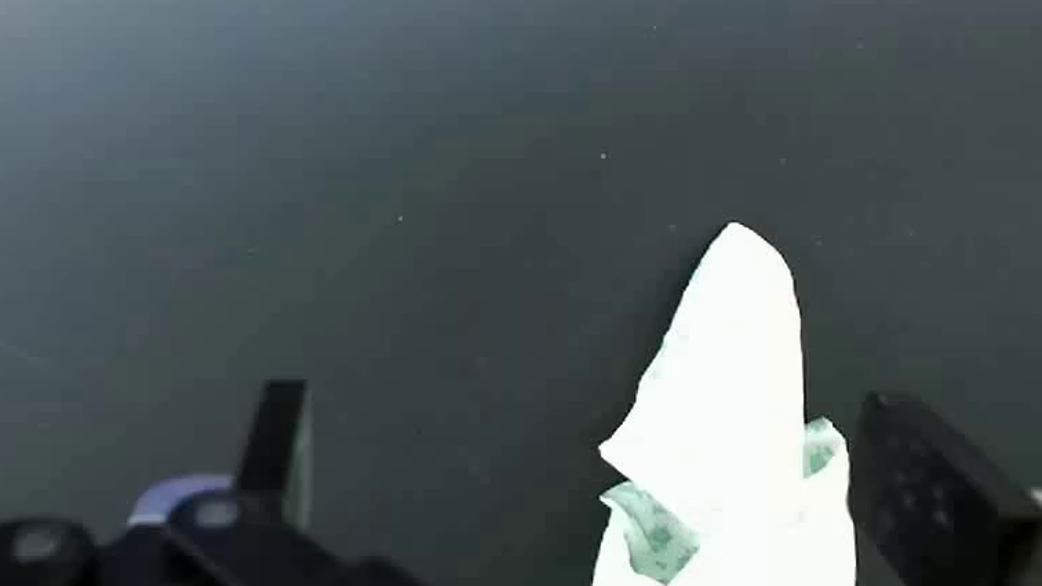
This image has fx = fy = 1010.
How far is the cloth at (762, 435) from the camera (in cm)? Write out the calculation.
Real span ≈ 12.6 cm
Edges: (615, 432), (843, 438)
Span in the image = √((843 − 615)² + (438 − 432)²) = 228 px
Distance = focal length × real span / span in the image = 1010 × 12.6 / 228 = 55.8 cm
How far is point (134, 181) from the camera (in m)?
0.595
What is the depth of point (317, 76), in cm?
56.4
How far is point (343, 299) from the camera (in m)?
0.621
